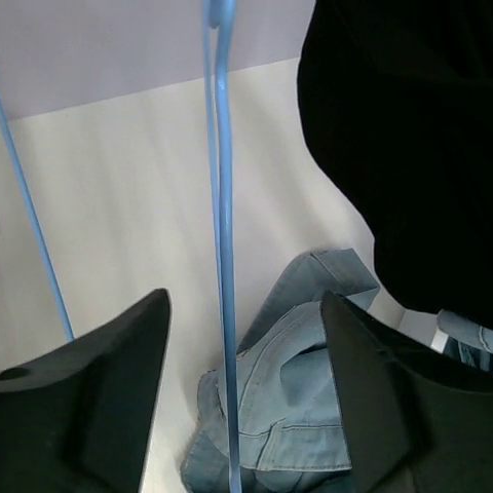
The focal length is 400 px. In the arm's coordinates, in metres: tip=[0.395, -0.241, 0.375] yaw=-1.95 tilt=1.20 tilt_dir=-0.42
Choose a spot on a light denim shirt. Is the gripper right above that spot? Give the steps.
Light denim shirt: at (290, 423)
Where the gripper would land: (211, 362)
Offset right in the image: about 0.074 m
Offset up in the image: about -0.062 m
Image right, in the arm's axes = (cos(yaw), sin(yaw)) = (cos(-1.95), sin(-1.95)) = (-0.370, -0.929)
Image up, in the arm's axes = (-sin(yaw), cos(yaw)) = (0.929, -0.370)
Move = offset right * image right + offset up * image up = 0.074 * (-0.370, -0.929) + (-0.062) * (0.929, -0.370) = (-0.085, -0.046) m
New position = tip + move = (0.395, -0.241) + (-0.085, -0.046) = (0.310, -0.287) m
Distance to move = sqrt((-0.085)^2 + (-0.046)^2) = 0.097 m
Lined up (within 0.02 m)? 0.097 >= 0.02, so no
